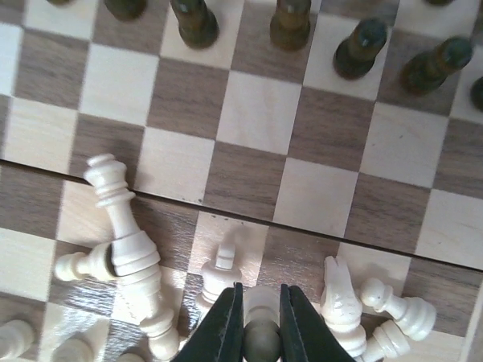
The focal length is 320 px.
**does the pawn @ (x=356, y=52) fall within 7 cm of gripper tips**
Nope

